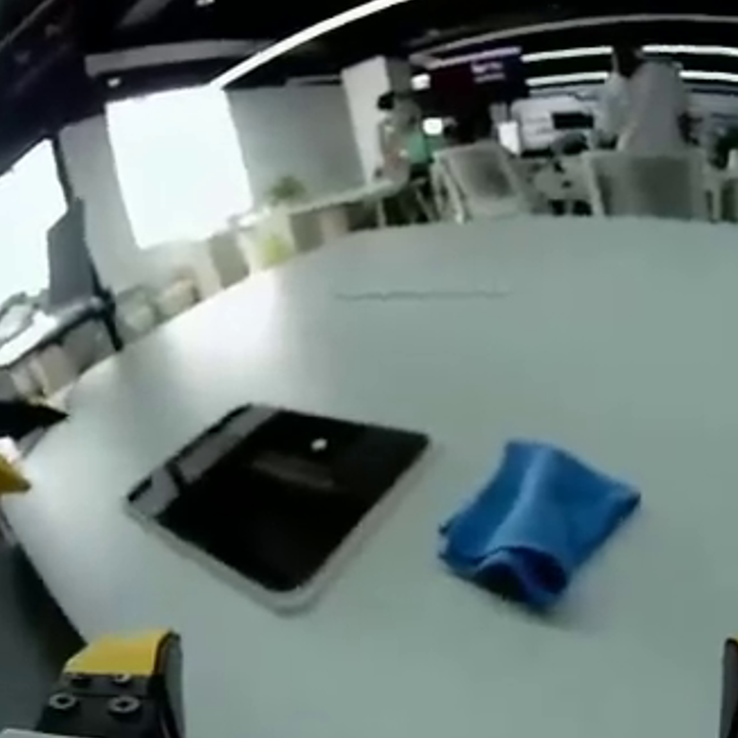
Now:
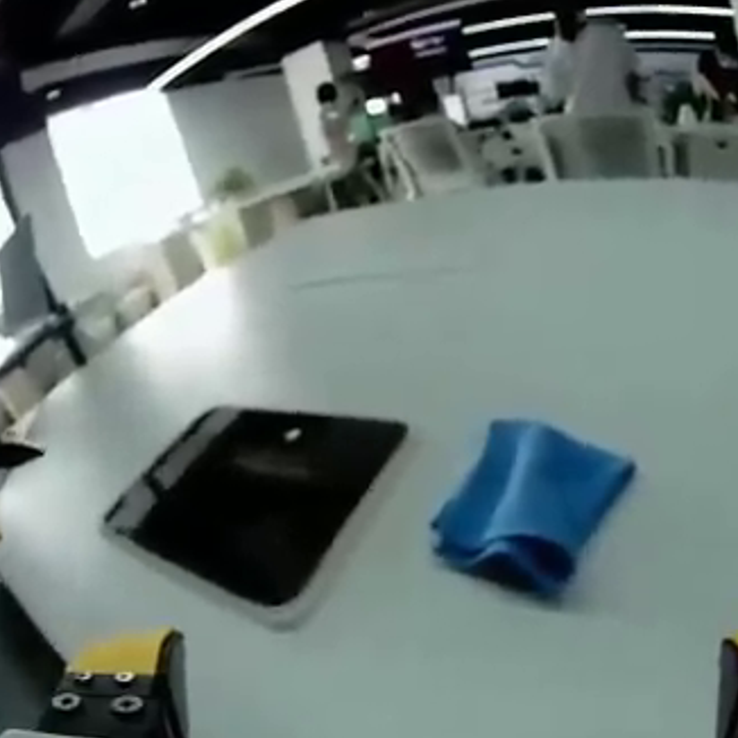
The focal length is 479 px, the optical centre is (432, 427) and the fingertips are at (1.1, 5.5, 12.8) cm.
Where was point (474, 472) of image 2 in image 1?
[486, 486]
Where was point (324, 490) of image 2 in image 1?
[342, 496]
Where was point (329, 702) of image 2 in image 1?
[325, 687]
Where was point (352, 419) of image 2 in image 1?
[378, 428]
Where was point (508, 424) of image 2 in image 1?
[523, 445]
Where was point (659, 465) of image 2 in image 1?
[664, 495]
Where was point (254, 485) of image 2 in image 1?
[275, 488]
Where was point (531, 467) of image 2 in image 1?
[540, 487]
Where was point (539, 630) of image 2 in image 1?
[537, 642]
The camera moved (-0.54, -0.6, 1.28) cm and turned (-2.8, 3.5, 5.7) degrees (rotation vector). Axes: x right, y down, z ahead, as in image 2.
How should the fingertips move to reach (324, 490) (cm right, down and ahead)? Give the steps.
In image 1: (342, 496)
Lens distortion: small
Without the rotation = (342, 496) rotated by (2.8, -3.5, -5.7) degrees = (318, 483)
Shift in y = 483 − 490 = -7 px, too small to triangulate
Depth by eye ≈ 29.2 cm
Right of the camera = (x − centre x) × depth ÷ focal length = (324 − 432) × 29.2 ÷ 479 = -6.6 cm
Down from the camera = (y − centre y) × depth ÷ focal length = (490 − 427) × 29.2 ÷ 479 = 3.8 cm
From the fingertips = (right, down, depth) − fingertips = (-6.6, 3.8, 29.2) − (1.1, 5.5, 12.8) = (-7.7, -1.7, 16.4) cm
Between the fingers? no
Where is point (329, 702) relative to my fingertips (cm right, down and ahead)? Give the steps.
In image 1: (325, 687)
Lens distortion: too large to triangulate
Depth by eye ≈ 18.3 cm
Right of the camera ≈ -4.6 cm
Down from the camera ≈ 12.2 cm
From the fingertips = (right, down, depth) − fingertips = (-4.6, 12.2, 18.3) − (1.1, 5.5, 12.8) = (-5.7, 6.7, 5.5) cm
Between the fingers? no
